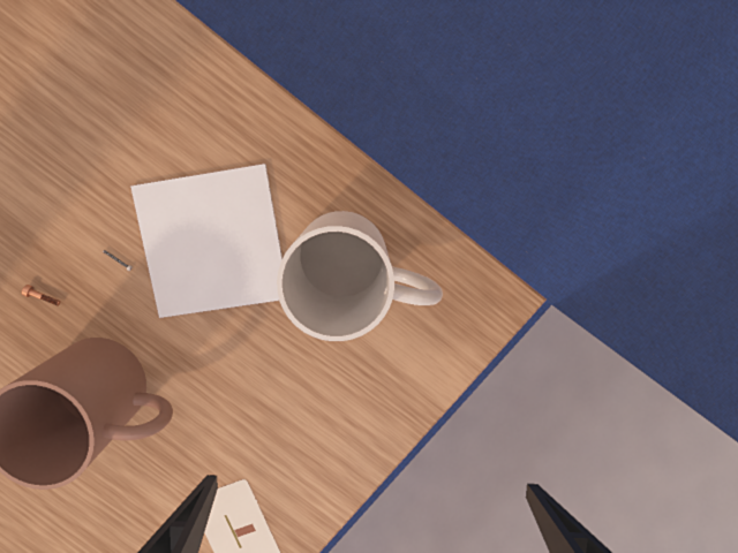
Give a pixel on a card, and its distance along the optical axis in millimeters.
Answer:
(239, 522), 503 millimeters

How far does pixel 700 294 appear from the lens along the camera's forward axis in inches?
47.43

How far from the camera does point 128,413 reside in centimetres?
44.5

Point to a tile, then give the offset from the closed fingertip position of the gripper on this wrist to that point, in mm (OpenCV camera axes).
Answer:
(210, 240), offset (-123, -85, 293)

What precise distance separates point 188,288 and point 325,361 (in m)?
0.123

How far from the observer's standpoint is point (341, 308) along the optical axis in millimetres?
427

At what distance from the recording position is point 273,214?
45.2 centimetres

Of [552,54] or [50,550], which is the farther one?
[552,54]

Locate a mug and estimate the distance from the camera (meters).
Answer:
(345, 279), 0.462 meters

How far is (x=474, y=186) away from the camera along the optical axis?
3.804ft

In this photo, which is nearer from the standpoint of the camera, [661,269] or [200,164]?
[200,164]

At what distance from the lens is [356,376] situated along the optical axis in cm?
48.1

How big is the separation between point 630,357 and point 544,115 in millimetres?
509

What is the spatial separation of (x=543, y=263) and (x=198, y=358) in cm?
86.3

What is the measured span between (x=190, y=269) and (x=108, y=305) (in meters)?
0.077

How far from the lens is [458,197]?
116.3 centimetres

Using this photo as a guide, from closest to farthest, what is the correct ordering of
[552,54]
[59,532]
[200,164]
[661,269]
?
[200,164] → [59,532] → [552,54] → [661,269]

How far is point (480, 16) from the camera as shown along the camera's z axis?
3.618 ft

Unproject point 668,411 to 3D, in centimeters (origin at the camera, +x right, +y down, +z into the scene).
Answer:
(35.4, 16.1, 73.3)

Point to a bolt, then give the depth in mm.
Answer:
(120, 262), 457 mm

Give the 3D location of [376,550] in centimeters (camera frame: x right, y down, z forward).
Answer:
(1.3, 51.3, 112.0)
